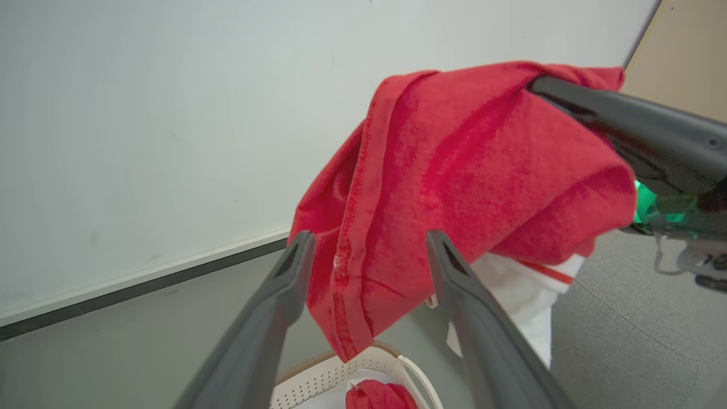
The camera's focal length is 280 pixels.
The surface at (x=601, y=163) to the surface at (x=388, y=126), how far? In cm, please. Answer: around 8.6 centimetres
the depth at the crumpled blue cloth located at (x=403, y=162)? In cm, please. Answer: I can't answer that: there isn't a crumpled blue cloth in the photo.
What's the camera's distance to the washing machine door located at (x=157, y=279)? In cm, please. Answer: I don't see the washing machine door anywhere in the frame.
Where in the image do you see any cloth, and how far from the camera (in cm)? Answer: (x=454, y=187), 13.0 centimetres
